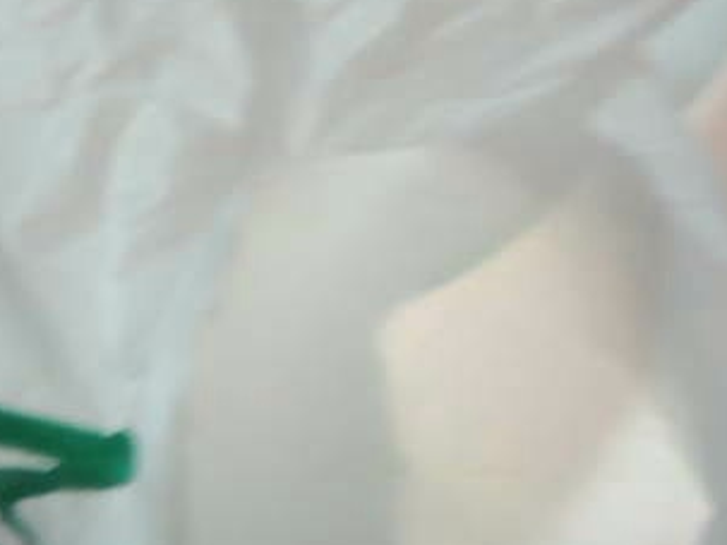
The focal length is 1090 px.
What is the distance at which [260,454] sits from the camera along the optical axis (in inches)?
10.93

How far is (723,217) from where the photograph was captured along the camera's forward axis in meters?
0.26

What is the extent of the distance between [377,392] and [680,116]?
9.7cm

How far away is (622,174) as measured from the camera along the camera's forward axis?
0.899ft

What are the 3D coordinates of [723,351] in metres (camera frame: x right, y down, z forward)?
(0.079, 0.018, 0.251)

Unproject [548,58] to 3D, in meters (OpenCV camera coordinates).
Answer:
(0.046, -0.054, 0.290)

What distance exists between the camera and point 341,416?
0.28 metres

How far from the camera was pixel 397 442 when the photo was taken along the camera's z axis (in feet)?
0.89

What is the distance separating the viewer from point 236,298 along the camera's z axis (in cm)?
29.0

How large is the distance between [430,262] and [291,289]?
37 mm

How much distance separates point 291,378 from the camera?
0.931ft

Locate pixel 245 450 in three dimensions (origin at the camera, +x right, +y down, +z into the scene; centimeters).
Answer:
(-3.0, 4.6, 27.8)

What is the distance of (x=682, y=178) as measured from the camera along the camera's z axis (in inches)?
10.50

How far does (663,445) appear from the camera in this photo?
24.9cm

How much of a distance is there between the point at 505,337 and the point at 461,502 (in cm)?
4.2

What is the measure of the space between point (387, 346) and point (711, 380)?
0.253ft
